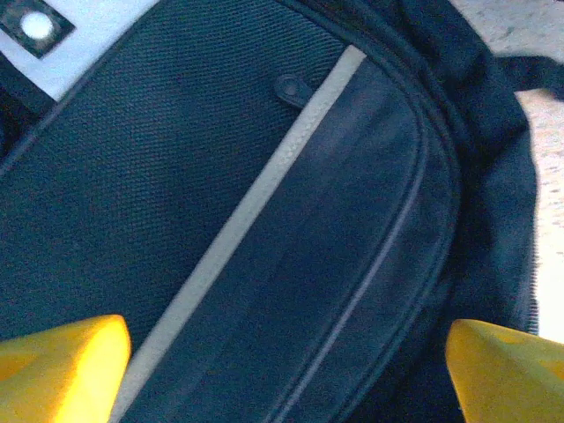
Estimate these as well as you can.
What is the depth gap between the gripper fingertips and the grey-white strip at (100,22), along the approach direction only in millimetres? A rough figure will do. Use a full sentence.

Measured along the approach axis, the fingertips are short of the grey-white strip at (100,22) by 115 millimetres.

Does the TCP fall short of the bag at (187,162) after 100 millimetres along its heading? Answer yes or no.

No

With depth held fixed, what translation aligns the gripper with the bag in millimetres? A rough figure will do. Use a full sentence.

For the TCP to aim directly at the bag, the required in-plane correction is 43 millimetres to the left and 24 millimetres up.

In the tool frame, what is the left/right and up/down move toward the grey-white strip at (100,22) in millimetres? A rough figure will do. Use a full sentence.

In the plane perpendicular to the gripper's axis, the tool must move to align with the grey-white strip at (100,22) by 89 millimetres to the left and 79 millimetres up.

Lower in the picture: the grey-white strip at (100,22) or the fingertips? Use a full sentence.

In the picture, the fingertips appear lower than the grey-white strip at (100,22).

